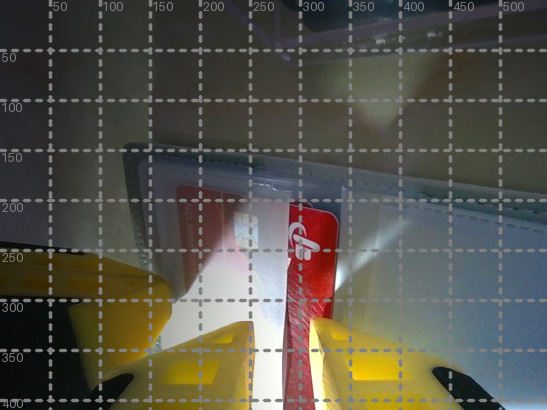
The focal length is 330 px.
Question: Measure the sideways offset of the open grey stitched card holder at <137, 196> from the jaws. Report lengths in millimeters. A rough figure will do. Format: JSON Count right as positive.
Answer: {"right_mm": -54}

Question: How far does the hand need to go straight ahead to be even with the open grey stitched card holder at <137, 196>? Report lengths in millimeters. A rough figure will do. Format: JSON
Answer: {"answer_mm": 46}

